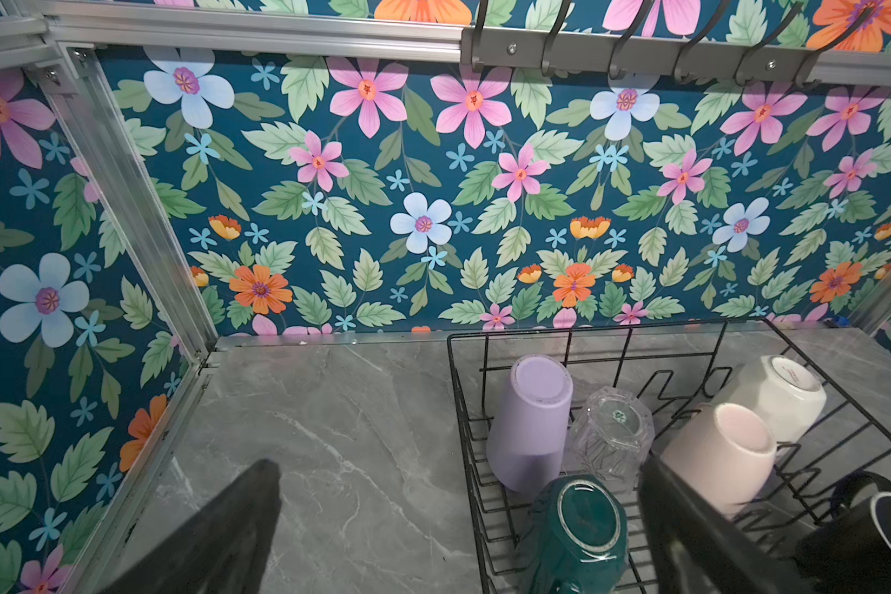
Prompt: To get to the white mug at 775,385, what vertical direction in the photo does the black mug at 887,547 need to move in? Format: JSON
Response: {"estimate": "up"}

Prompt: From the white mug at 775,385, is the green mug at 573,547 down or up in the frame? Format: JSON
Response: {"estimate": "down"}

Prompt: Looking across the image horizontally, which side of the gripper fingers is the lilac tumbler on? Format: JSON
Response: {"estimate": "right"}

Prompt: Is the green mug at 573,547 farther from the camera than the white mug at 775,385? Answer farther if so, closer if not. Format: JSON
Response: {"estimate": "closer"}

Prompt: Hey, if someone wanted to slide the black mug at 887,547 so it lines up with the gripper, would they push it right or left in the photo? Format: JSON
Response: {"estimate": "left"}

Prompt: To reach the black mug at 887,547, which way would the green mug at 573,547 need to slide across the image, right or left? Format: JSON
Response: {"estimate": "right"}

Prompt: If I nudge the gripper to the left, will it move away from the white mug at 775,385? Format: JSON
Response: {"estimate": true}

